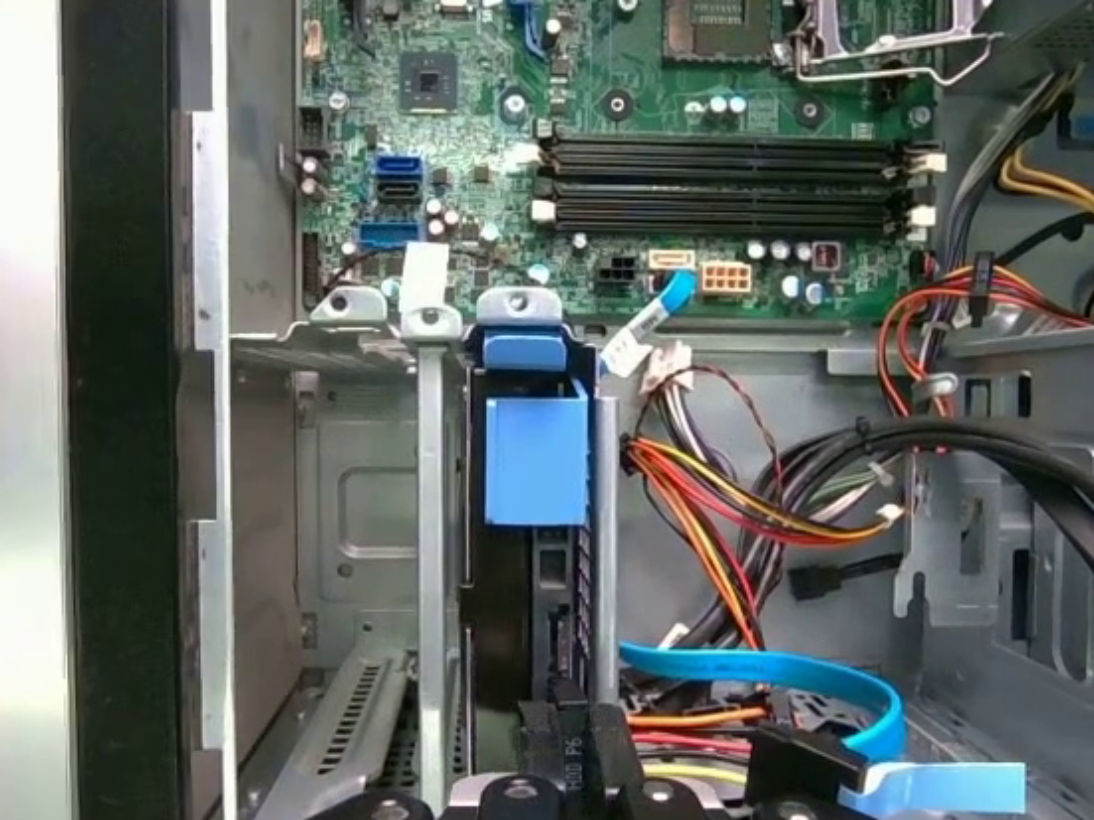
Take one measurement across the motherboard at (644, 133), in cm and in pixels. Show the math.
True size ≈ 24.4 cm
Edge pixels: (300, 130), (934, 136)
Size in the image = √((934 − 300)² + (136 − 130)²) = 634 px
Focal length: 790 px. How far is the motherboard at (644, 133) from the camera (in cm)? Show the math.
Distance from the camera = focal length × true size / size in the image = 790 × 24.4 / 634 = 30.4 cm
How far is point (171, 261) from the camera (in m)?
0.14
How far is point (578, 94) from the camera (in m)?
0.30
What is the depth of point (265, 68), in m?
0.26
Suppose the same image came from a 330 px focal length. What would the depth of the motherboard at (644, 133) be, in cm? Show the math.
Distance from the camera = focal length × true size / size in the image = 330 × 24.4 / 634 = 12.7 cm
